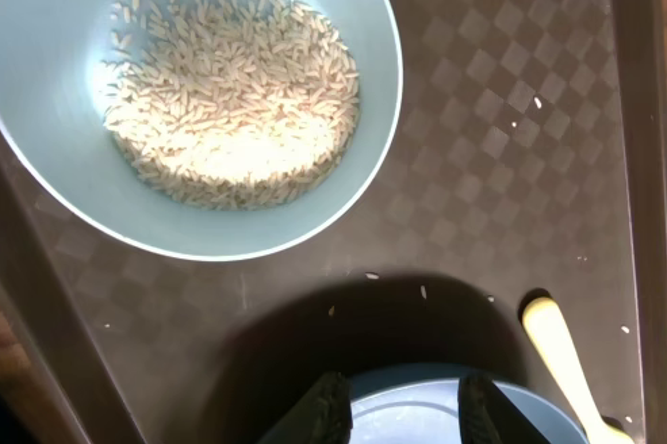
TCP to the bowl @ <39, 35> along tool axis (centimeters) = 7.6
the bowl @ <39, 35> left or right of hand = left
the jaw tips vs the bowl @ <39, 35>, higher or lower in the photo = lower
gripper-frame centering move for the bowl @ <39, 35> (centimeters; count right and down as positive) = -11.0, -6.9
